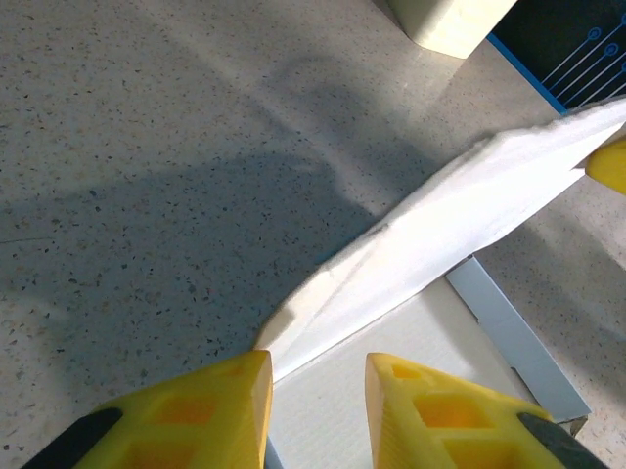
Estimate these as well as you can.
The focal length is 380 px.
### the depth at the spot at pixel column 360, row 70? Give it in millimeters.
About 427 millimeters from the camera.

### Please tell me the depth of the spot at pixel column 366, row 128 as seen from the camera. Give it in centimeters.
Its depth is about 37.3 centimeters.

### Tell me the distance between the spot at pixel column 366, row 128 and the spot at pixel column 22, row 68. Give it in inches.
10.8 inches

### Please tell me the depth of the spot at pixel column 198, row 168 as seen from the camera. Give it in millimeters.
About 268 millimeters from the camera.

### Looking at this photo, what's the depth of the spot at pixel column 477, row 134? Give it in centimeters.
Estimated at 45.8 centimeters.

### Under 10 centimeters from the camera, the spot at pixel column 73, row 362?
no

